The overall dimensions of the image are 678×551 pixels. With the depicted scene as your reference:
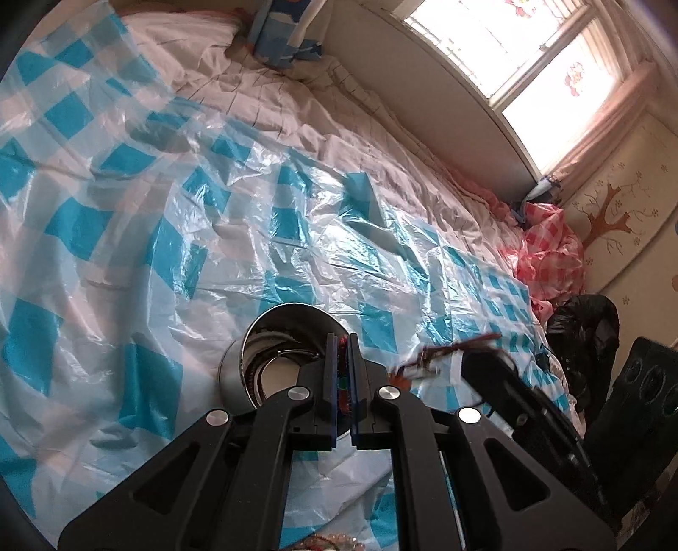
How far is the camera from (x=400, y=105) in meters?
0.832

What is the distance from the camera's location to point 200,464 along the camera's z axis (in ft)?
0.141

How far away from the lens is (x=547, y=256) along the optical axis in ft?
2.928

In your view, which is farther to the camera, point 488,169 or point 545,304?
point 488,169

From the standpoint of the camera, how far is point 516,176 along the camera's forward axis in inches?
42.79

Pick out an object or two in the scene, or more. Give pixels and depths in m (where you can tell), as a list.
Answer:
- metal tin (254, 352): 0.169 m
- red beaded bracelet (341, 373)

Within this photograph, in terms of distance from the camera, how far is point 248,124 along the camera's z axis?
1.260 ft

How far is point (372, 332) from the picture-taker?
0.279m

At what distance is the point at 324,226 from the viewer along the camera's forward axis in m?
0.350

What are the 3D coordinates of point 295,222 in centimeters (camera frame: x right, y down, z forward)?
(-5.0, -6.5, 31.1)

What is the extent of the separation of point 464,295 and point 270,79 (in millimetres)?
723

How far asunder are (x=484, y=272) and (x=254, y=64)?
2.850ft

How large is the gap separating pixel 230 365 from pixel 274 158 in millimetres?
334

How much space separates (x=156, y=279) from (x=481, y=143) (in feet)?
4.229

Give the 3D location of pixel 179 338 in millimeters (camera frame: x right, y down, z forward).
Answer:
(-105, 41, 149)

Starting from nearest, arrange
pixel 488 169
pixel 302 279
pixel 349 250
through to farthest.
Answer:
pixel 302 279 < pixel 349 250 < pixel 488 169

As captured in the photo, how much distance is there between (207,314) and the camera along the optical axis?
17.8 cm

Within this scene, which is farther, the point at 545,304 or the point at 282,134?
the point at 545,304
